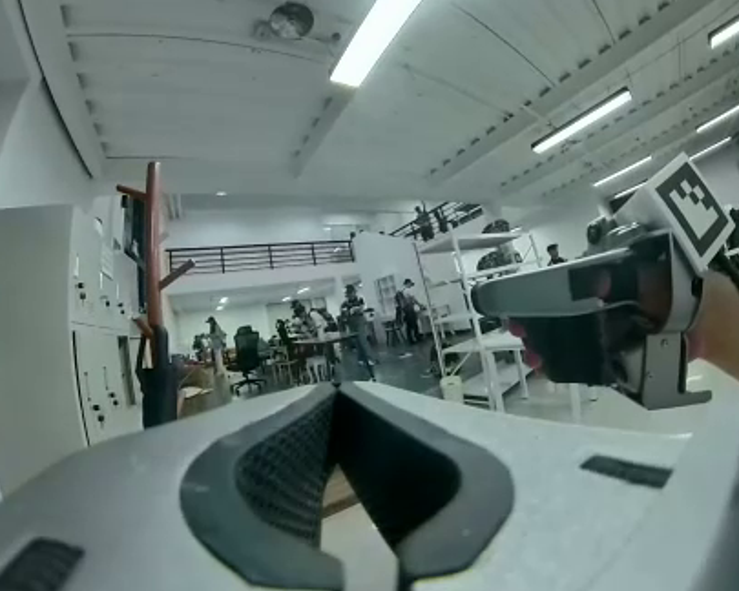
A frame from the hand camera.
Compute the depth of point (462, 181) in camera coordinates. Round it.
Roughly 13 feet.
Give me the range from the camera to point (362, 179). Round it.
Point (362, 179) sits about 10 feet away.
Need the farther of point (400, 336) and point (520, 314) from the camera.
Point (400, 336) is more distant.
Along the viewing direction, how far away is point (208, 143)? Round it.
I'd say 6 feet.
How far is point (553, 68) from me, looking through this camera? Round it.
The camera is 6 feet from point (553, 68).
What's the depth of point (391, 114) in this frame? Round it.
I'd estimate 7 feet.
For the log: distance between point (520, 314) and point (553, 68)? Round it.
10 feet or so.
